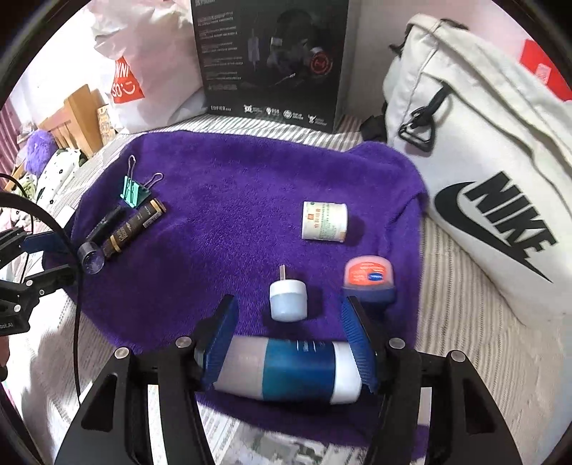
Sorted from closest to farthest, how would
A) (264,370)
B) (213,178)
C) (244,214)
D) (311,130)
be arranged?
(264,370)
(244,214)
(213,178)
(311,130)

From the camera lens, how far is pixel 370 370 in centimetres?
6.7

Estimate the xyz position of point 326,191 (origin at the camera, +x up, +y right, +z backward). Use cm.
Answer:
(4.7, 3.3, -19.8)

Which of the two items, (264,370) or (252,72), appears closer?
(264,370)

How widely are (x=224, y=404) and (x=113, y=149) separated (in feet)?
1.439

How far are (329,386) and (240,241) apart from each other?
0.409ft

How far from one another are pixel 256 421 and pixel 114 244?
0.619 ft

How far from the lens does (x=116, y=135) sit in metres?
0.316

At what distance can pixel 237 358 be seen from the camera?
0.096 metres

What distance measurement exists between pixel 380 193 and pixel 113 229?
0.267m

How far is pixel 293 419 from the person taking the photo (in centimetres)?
8.8

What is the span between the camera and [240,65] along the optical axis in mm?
220

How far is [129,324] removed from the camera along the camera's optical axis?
0.131m

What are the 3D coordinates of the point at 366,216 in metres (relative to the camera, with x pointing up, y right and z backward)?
(0.023, 0.067, -0.184)

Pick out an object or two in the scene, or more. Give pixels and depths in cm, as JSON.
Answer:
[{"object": "bottle", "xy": [286, 370], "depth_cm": 9.3}, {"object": "white jar", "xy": [324, 221], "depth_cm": 15.4}]

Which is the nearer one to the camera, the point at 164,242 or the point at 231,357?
the point at 231,357

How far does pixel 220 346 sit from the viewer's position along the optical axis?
3.23 inches

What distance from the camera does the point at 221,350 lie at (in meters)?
0.083
